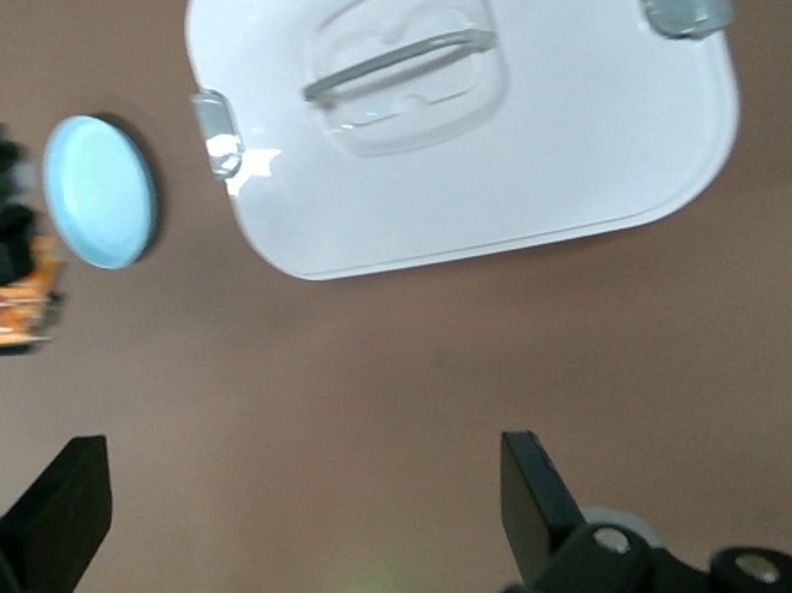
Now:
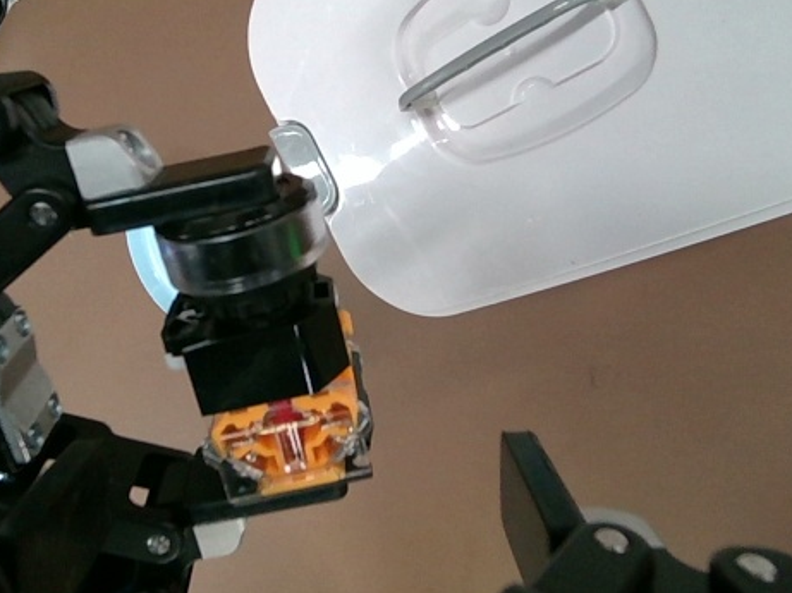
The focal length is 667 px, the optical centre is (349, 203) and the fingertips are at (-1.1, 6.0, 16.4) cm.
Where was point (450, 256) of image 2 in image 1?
[325, 230]
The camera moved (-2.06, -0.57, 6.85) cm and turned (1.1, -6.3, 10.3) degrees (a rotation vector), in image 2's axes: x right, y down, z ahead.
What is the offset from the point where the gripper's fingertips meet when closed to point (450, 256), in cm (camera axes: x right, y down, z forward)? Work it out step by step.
In image 1: (325, 230)
Lens distortion: small
Without the rotation = (325, 230) rotated by (-1.1, 6.3, -10.3) degrees = (404, 240)
Disparity in x = 404 − 450 = -46 px
Pixels from centre = 404 − 349 = 55 px
Depth = (focal length × move right − pixels from centre × move ahead) / disparity = (667 × (-2.06) − 55 × 6.85) / (-46) = (-1374.02 − 376.75) / (-46) = -1750.77 / (-46) = 38.1 cm
Right of the camera = (x − centre x) × depth / focal length = (450 − 349) × 38.1 / 667 = 5.8 cm
Down from the camera = (y − centre y) × depth / focal length = (256 − 203) × 38.1 / 667 = 3.0 cm
Offset = (right, down, depth) − fingertips = (5.8, 3.0, 38.1) − (-1.1, 6.0, 16.4) = (6.9, -3.0, 21.7) cm
Would the fingertips close on that exact spot? no
